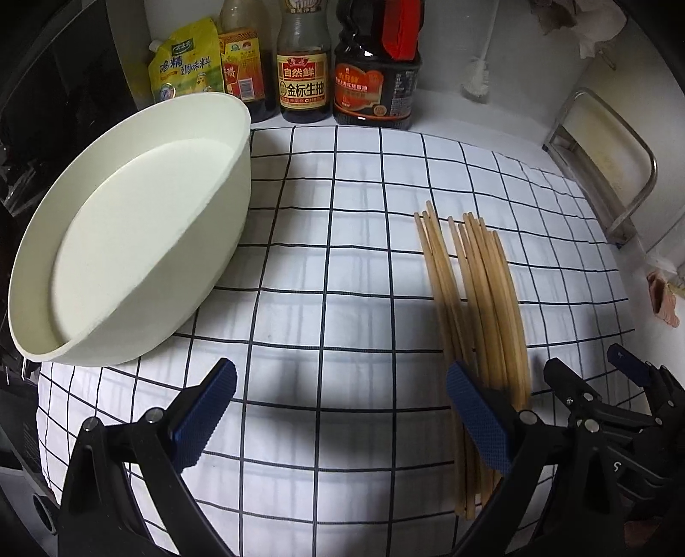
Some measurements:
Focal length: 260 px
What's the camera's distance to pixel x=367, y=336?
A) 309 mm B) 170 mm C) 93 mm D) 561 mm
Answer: B) 170 mm
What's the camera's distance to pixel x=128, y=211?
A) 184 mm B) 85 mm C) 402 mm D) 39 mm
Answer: A) 184 mm
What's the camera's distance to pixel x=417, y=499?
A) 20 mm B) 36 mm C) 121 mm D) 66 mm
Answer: C) 121 mm
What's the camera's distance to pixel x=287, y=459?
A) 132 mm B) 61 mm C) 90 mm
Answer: A) 132 mm
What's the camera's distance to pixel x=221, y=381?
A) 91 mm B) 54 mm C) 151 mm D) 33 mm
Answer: A) 91 mm
